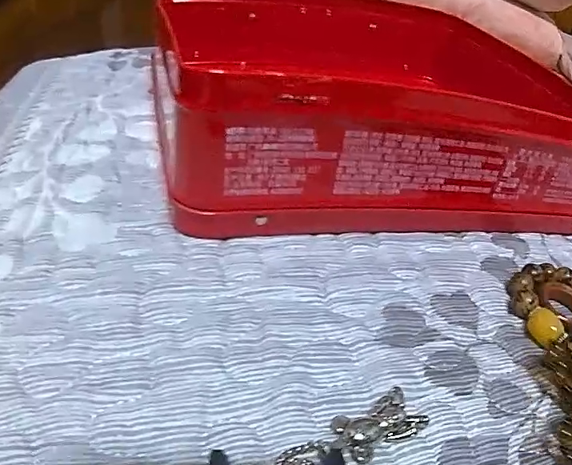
How far off is the point at (371, 180) from whoever took this picture, in cm? Leave out the unit. Answer: 19.3
Quick one: depth of the point at (436, 80), in cm? Leave out the unit. Answer: 41.7
Along the viewing direction, how far away is the point at (115, 262), in cm? Leave out the unit. Answer: 17.3
